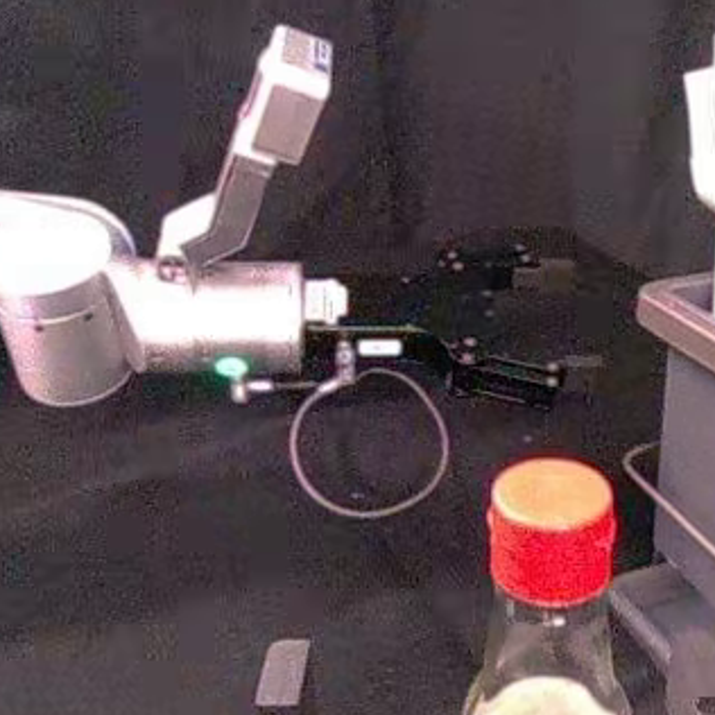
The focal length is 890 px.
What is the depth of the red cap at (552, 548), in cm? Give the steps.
True size ≈ 3.6 cm
Edges: (552, 458), (552, 605)
Apparent size = 605 - 458 = 147 px
Distance = focal length * true size / apparent size = 890 * 3.6 / 147 = 21.8 cm
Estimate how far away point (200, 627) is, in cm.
41.4
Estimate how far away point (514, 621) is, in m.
0.216
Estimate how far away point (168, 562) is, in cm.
46.0
